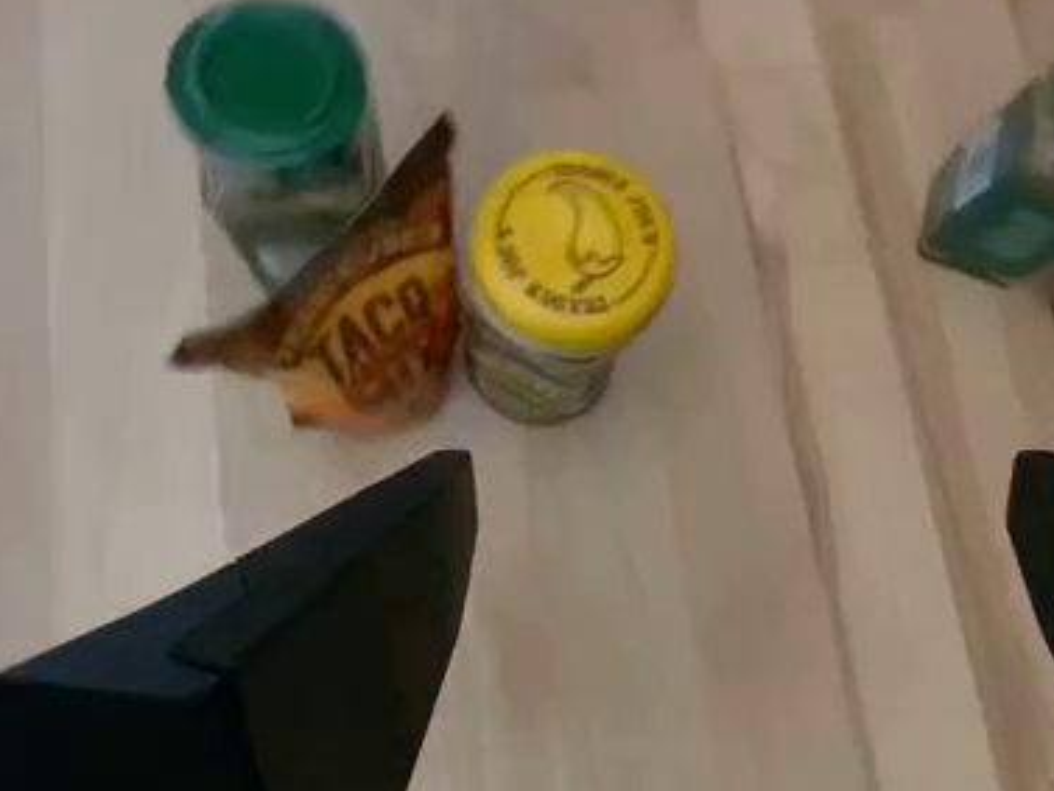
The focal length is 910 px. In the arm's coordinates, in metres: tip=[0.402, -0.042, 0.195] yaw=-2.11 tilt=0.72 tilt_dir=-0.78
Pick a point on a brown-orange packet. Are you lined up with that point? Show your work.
Brown-orange packet: pixel (348, 311)
Where the gripper would land if lowered vertically: (567, 609)
Gap right in the picture ≈ -0.063 m
Gap up in the picture ≈ 0.060 m
Picture right, in the arm's axes = (cos(yaw), sin(yaw)) = (cos(-2.11), sin(-2.11)) = (-0.513, -0.858)
Picture up, in the arm's axes = (-sin(yaw), cos(yaw)) = (0.858, -0.513)
Move = gap right * picture right + gap up * picture up = -0.063 * (-0.513, -0.858) + 0.060 * (0.858, -0.513) = (0.084, 0.023) m
New position = tip + move = (0.402, -0.042) + (0.084, 0.023) = (0.486, -0.019) m
Length of the move = sqrt(0.084^2 + 0.023^2) = 0.087 m
Lined up (within 0.02 m)? 0.087 >= 0.02, so no
